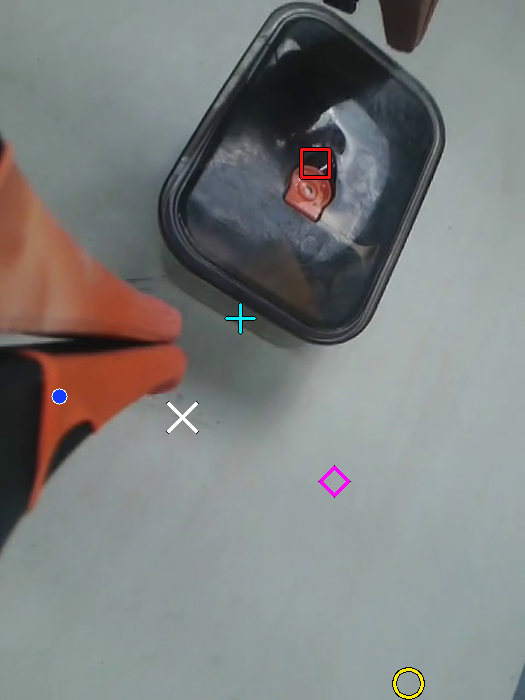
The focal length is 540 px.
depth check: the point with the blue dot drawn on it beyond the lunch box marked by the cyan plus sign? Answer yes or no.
no
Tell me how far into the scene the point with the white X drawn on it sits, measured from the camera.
The camera is separated from the point with the white X drawn on it by 35.9 centimetres.
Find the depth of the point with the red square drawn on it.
The distance from the camera to the point with the red square drawn on it is 36.4 centimetres.
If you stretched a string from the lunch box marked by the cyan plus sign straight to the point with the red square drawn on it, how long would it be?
The real-world distance between the lunch box marked by the cyan plus sign and the point with the red square drawn on it is approximately 11.9 centimetres.
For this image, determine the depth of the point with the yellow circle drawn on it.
The camera sees the point with the yellow circle drawn on it at a depth of 37.9 centimetres.
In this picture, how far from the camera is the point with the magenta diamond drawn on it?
In camera coordinates, the point with the magenta diamond drawn on it has a depth of 39.2 centimetres.
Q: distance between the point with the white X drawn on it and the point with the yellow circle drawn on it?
The point with the yellow circle drawn on it lies at a distance from the point with the white X drawn on it of about 24.4 centimetres.
